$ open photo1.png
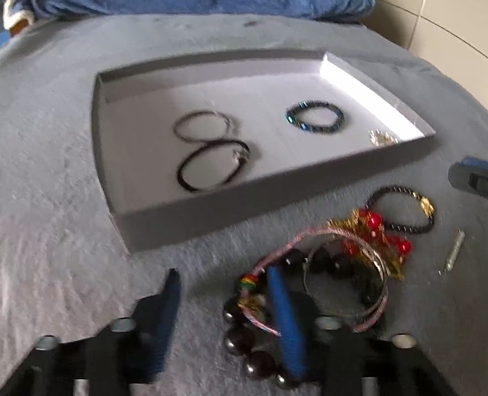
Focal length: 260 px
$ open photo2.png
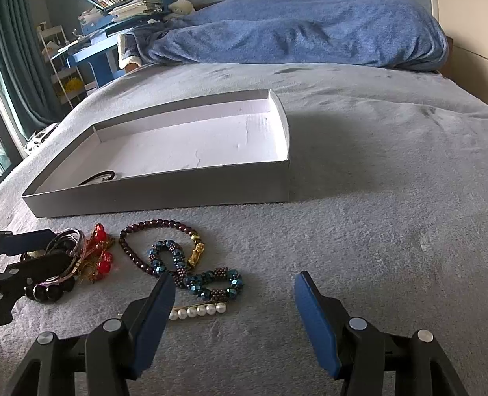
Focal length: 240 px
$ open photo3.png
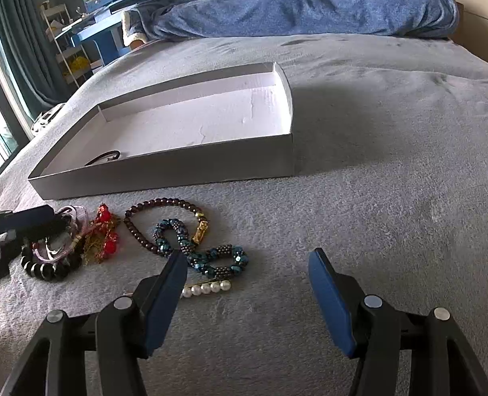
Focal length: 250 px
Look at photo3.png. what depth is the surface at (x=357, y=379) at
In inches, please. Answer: 1.7 inches.
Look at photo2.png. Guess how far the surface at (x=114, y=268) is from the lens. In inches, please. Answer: 6.0 inches.
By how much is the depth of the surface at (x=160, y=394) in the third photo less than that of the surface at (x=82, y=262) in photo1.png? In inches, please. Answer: 1.5 inches.
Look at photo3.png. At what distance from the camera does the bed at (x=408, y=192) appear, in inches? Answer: 5.9 inches.
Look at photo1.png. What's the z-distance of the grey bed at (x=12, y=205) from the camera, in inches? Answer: 5.4 inches.
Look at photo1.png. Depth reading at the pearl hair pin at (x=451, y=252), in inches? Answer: 6.2 inches.
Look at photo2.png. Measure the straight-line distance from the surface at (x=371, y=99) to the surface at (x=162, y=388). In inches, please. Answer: 19.0 inches.
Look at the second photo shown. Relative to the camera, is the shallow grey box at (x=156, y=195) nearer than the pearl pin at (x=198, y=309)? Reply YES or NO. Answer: NO.
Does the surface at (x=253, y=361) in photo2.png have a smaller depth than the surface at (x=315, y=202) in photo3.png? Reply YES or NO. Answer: YES.
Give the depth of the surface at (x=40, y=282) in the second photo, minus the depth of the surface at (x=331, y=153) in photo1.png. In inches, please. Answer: -3.6 inches.
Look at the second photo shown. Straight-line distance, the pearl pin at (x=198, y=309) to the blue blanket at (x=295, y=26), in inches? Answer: 38.3 inches.
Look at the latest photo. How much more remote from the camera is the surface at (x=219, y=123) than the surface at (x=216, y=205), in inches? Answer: 3.2 inches.
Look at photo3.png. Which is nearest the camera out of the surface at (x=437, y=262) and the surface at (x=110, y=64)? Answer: The surface at (x=437, y=262).
